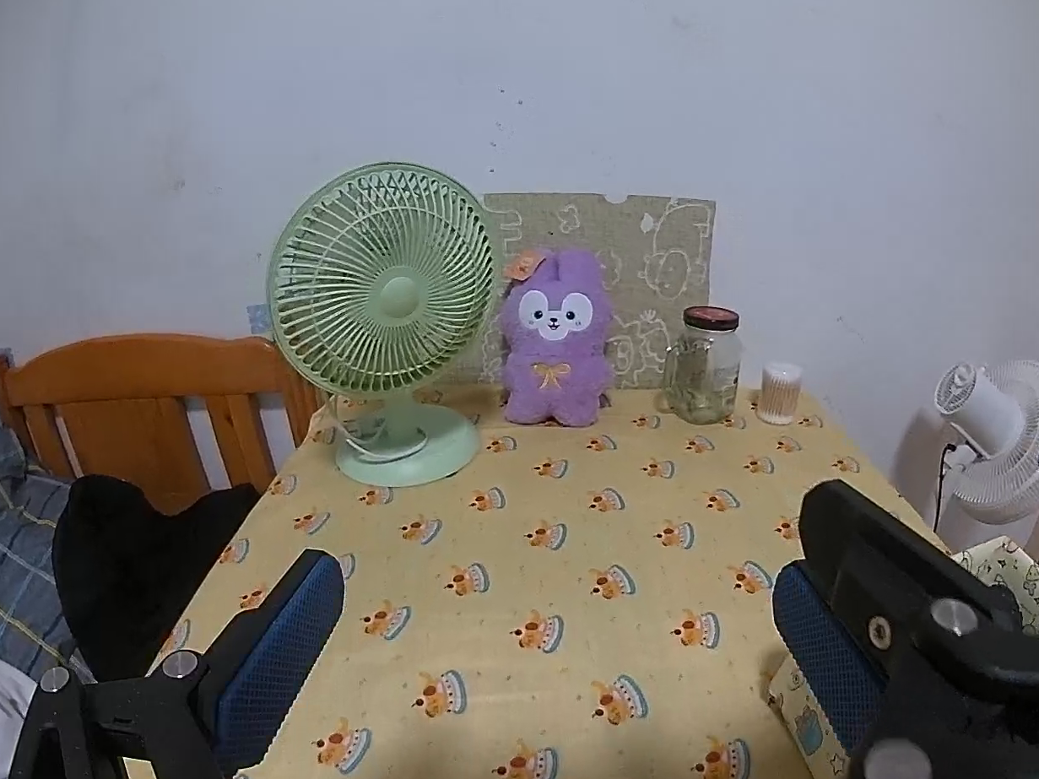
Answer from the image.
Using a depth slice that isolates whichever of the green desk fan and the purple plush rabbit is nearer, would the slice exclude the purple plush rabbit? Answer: yes
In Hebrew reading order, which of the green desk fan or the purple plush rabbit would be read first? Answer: the purple plush rabbit
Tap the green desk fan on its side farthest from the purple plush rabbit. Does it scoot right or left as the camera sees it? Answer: right
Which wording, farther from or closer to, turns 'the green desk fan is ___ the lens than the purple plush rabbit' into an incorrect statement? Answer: farther from
